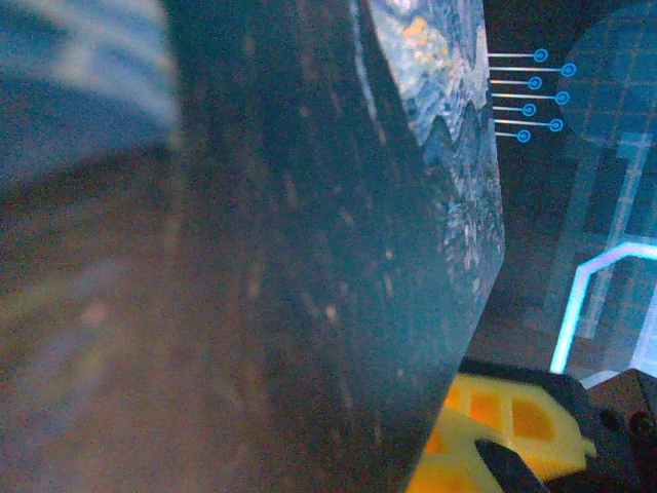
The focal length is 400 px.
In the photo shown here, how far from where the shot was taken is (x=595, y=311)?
583 mm

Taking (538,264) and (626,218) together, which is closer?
(626,218)

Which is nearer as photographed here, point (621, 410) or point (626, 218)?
point (621, 410)

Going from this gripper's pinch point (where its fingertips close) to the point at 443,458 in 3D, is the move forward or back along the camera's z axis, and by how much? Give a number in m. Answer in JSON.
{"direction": "back", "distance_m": 0.035}

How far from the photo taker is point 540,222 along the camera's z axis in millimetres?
595

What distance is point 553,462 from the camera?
100 millimetres

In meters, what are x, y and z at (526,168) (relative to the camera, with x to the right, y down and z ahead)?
(0.295, -0.115, 0.592)

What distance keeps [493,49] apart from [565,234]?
29.2cm

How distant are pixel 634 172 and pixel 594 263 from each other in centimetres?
13.4

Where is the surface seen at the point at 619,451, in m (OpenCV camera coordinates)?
(0.080, 0.056, 0.108)

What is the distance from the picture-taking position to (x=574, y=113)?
553 mm

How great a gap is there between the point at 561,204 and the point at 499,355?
260 mm

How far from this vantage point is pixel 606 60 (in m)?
0.526

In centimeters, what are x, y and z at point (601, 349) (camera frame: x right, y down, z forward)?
(40.6, 15.4, 58.9)

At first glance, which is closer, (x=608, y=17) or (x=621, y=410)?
(x=621, y=410)

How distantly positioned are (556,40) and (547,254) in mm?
301

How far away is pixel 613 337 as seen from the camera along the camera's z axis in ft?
1.896

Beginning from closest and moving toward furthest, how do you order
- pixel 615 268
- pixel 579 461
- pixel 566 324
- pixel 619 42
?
pixel 579 461 < pixel 619 42 < pixel 615 268 < pixel 566 324

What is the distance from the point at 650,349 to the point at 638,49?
1.336ft

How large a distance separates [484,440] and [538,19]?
25.89 inches

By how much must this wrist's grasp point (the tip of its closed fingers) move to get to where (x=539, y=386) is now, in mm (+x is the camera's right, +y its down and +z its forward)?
(60, 6, 21)

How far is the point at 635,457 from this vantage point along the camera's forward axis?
0.109 meters

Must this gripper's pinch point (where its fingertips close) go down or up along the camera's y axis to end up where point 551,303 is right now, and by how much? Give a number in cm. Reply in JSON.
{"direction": "down", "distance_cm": 5.4}

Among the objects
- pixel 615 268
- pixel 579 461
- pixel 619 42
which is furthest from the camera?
pixel 615 268

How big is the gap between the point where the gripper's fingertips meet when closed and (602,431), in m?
0.079

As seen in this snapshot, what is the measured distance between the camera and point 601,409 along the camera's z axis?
11.8 cm

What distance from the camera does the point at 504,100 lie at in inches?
23.17
